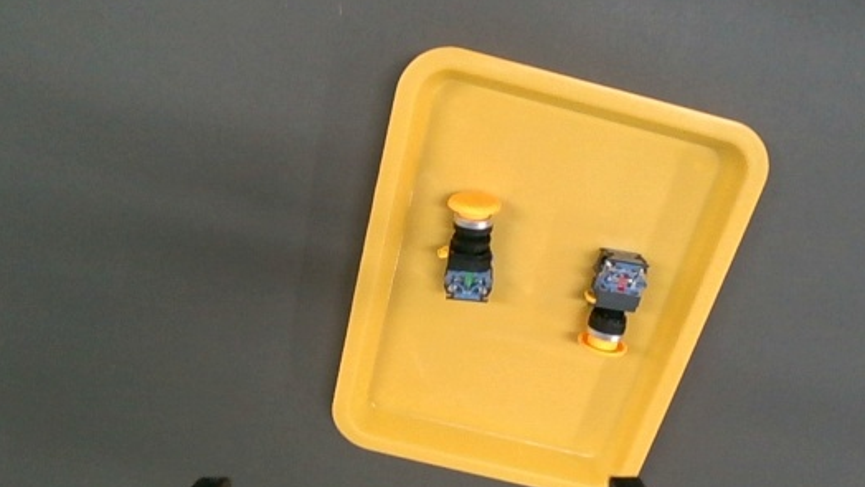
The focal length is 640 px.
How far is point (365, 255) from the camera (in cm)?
48.4
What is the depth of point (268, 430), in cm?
57.8
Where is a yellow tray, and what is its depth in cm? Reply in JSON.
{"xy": [487, 388], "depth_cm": 55.0}
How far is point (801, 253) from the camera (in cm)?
49.3
